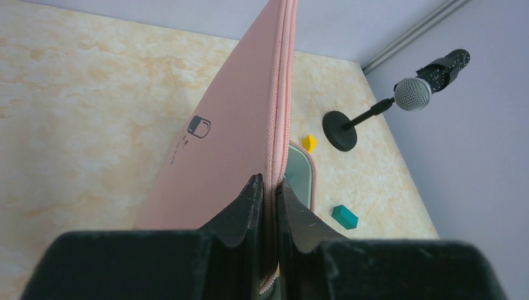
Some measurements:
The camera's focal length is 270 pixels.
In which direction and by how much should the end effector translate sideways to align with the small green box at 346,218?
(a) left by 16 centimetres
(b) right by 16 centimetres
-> (b) right by 16 centimetres
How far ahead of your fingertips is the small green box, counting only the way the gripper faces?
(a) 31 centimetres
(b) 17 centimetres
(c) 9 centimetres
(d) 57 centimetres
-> (b) 17 centimetres
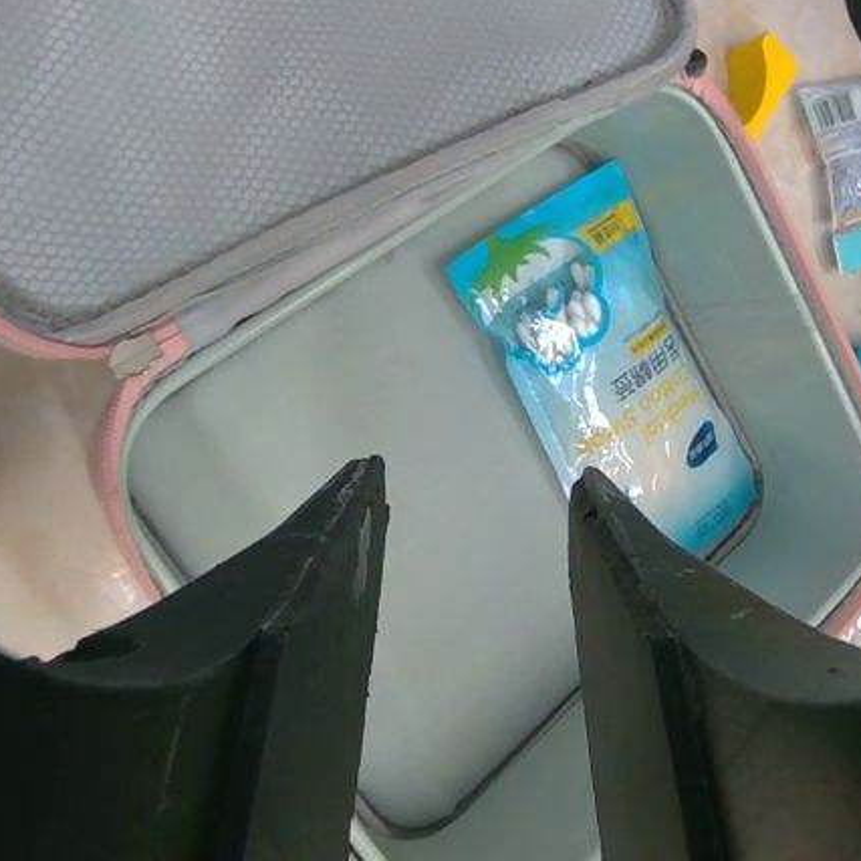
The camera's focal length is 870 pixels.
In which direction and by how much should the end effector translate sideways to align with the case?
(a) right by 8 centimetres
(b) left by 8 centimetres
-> (b) left by 8 centimetres
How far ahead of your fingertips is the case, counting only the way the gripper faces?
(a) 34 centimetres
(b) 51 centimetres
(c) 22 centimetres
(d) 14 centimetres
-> (d) 14 centimetres
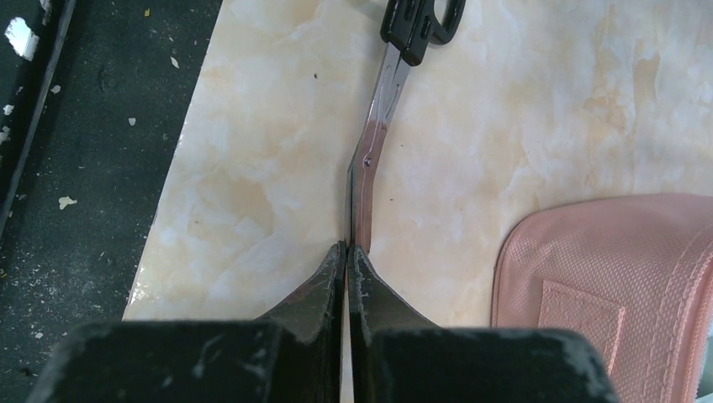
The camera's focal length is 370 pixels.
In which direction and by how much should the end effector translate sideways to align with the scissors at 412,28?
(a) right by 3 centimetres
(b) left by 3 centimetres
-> (a) right by 3 centimetres
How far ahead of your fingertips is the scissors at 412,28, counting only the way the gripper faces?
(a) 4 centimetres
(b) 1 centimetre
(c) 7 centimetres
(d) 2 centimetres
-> (c) 7 centimetres
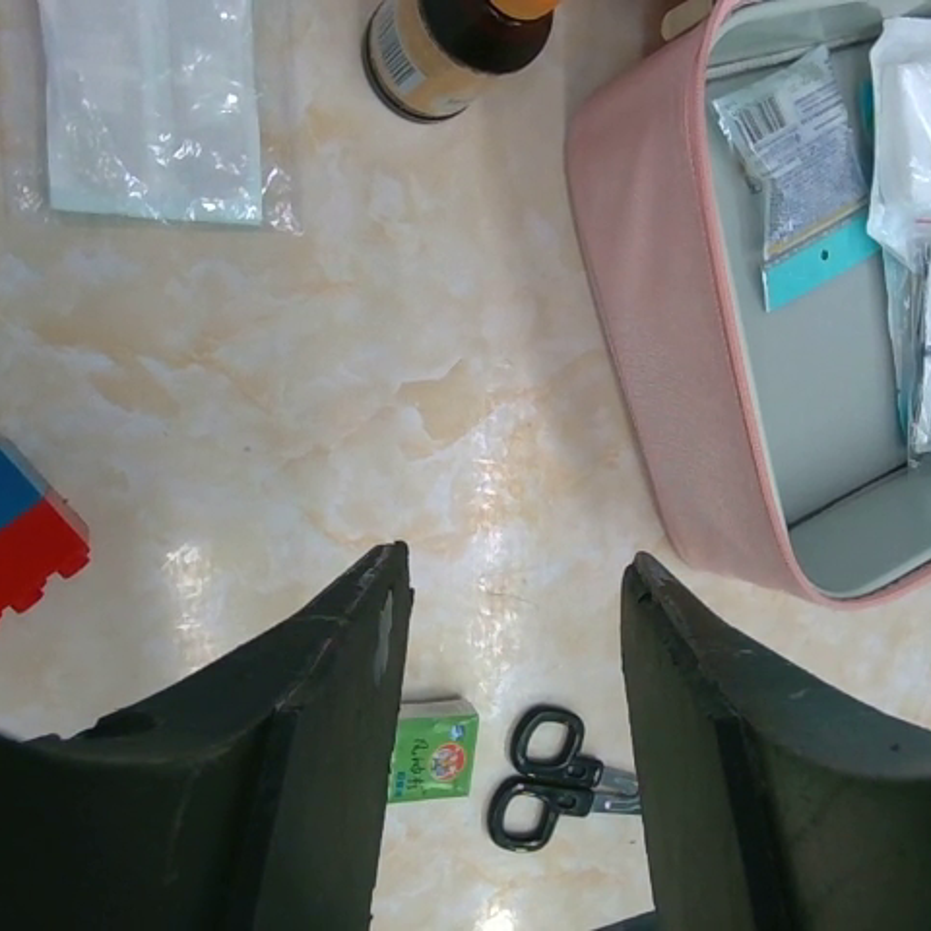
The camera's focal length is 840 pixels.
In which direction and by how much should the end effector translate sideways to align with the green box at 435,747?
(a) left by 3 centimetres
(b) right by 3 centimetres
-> (a) left by 3 centimetres
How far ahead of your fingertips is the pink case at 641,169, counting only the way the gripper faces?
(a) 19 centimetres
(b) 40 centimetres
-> (a) 19 centimetres
